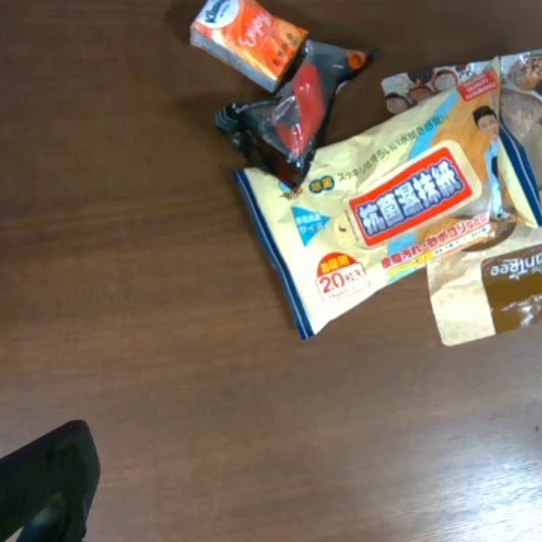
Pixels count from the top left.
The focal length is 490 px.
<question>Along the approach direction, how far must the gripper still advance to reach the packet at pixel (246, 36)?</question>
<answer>326mm.</answer>
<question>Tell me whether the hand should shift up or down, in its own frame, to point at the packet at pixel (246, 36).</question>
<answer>Up.</answer>
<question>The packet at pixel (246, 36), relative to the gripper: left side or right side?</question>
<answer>Left.</answer>
